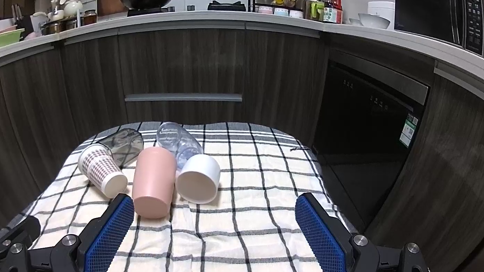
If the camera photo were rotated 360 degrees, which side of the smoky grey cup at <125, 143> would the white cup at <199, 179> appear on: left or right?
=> right
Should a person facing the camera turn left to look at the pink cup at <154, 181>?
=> no
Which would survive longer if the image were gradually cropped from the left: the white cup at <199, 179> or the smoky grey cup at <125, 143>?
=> the white cup
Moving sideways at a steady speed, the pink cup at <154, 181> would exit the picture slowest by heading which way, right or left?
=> right
